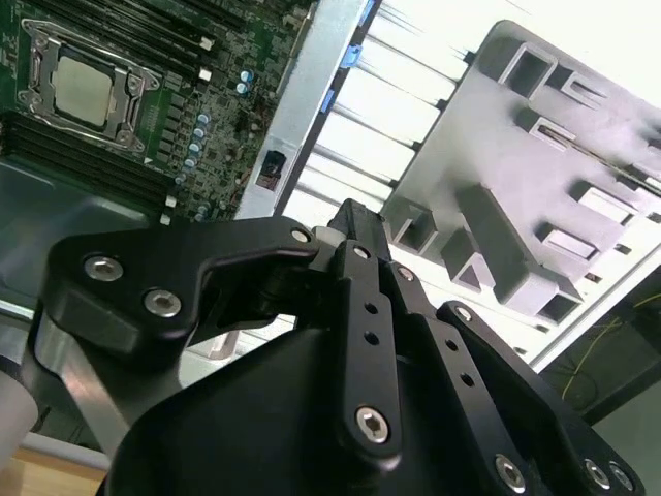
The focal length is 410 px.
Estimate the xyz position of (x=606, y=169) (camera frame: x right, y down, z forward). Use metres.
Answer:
(0.242, -0.065, 0.352)

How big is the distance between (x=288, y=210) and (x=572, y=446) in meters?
0.331

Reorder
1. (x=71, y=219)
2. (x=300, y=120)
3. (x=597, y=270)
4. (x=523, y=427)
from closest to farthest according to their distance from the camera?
(x=523, y=427)
(x=300, y=120)
(x=71, y=219)
(x=597, y=270)

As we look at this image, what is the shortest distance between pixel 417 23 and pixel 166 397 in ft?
1.041

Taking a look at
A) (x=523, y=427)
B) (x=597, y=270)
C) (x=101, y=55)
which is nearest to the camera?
(x=523, y=427)

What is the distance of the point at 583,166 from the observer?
13.86 inches

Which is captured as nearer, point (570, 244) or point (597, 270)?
point (570, 244)

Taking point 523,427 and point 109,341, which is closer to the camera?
point 109,341

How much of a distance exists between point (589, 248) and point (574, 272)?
0.036m

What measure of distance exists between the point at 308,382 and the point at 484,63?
12.33 inches

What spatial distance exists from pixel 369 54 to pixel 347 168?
0.096 meters

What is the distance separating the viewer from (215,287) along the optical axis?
3.78 inches

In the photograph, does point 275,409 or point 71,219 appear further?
point 71,219

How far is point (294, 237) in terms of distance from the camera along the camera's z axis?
4.60 inches

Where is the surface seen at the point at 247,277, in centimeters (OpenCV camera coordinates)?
(-2.1, 0.8, 10.5)

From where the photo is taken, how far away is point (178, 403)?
6.2 centimetres

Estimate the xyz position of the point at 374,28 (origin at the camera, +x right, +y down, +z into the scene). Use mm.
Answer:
(34, -164, 307)

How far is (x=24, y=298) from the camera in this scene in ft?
0.832

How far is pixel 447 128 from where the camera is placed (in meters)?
0.341

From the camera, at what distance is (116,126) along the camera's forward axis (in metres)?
0.330

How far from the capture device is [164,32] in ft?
0.973

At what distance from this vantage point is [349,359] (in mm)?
76

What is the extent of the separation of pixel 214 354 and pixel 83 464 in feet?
3.132
